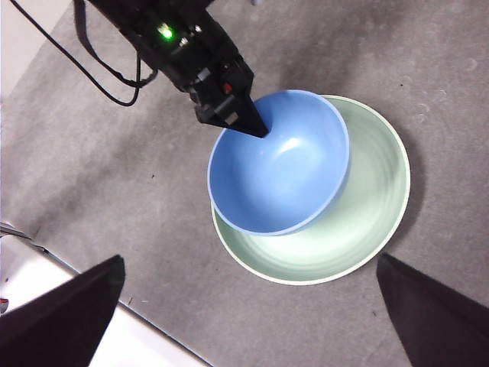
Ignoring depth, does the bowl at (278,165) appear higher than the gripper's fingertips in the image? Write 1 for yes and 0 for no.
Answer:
1.
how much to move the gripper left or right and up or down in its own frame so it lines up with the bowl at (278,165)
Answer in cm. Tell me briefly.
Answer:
Move 2.9 cm to the right and 4.1 cm down.
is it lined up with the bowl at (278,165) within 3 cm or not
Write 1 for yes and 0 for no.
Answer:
0
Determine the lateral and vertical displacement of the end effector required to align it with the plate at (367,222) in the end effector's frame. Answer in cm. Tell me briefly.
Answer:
Move 10.6 cm to the right and 7.7 cm down.
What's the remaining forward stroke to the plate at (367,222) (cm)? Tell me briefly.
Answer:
17.8 cm along the approach axis.
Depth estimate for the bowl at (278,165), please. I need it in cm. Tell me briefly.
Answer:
Somewhere near 35.8 cm.
